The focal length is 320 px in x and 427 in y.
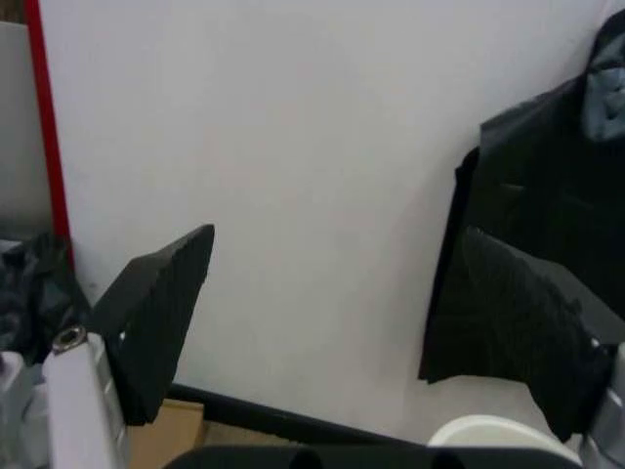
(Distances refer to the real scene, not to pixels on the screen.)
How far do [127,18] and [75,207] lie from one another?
259 millimetres

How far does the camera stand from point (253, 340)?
0.586 m

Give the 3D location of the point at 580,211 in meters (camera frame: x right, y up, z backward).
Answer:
(0.358, 0.029, -0.425)

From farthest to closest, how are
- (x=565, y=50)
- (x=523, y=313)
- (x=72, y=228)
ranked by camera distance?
(x=72, y=228) > (x=565, y=50) > (x=523, y=313)

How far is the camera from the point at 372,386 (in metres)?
0.591

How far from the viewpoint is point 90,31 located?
452 millimetres

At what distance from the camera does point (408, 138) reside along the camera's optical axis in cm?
45.6

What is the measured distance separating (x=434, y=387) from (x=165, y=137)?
558 mm

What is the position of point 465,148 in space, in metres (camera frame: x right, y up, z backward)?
(0.218, 0.099, -0.453)

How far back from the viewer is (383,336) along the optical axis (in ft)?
1.826

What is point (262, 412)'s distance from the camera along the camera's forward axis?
628 millimetres

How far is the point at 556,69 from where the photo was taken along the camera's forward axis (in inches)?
16.28

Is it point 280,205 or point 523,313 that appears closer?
point 523,313

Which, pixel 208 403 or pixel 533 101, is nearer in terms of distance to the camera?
pixel 533 101

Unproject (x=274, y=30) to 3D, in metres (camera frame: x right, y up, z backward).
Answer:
(-0.052, 0.214, -0.431)

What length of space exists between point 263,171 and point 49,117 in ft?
1.185

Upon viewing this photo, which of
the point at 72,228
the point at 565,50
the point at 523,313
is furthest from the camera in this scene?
the point at 72,228

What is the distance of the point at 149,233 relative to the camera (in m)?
0.539

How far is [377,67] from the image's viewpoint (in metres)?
0.433

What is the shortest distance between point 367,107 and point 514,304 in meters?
0.385

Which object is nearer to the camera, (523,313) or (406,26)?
(523,313)

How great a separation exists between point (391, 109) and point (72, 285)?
21.97 inches

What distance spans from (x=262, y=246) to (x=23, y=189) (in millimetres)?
678
